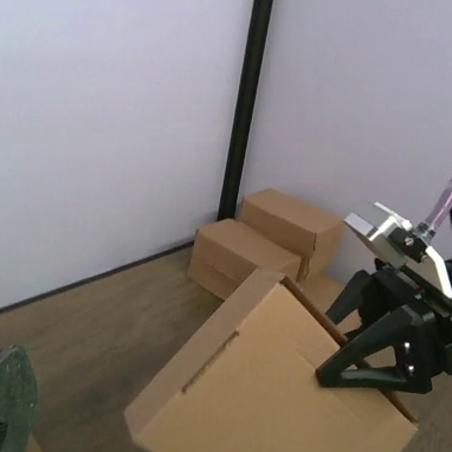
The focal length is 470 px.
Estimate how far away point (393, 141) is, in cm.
82.7
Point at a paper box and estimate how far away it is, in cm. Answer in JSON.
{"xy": [230, 251], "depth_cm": 83.0}
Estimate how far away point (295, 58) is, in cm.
93.3
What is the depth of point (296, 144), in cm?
97.1
